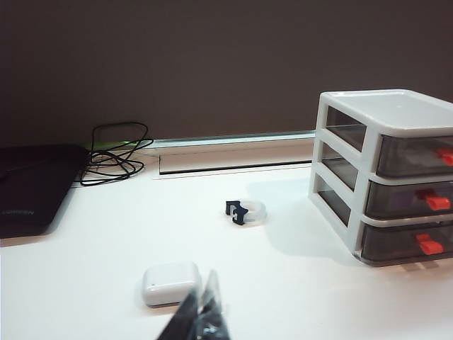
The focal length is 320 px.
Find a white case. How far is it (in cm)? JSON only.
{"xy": [170, 284], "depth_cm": 30.7}
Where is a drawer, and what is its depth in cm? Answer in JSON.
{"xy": [410, 158], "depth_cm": 31.0}
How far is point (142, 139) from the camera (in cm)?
66.2
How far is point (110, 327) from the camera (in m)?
0.287
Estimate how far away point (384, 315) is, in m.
0.299
